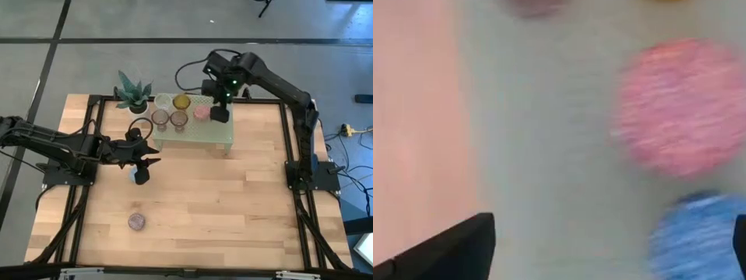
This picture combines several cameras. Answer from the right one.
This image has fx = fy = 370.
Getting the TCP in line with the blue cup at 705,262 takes 5.5 cm to the right and 6.2 cm down.
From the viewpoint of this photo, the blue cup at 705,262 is 19.9 cm away.
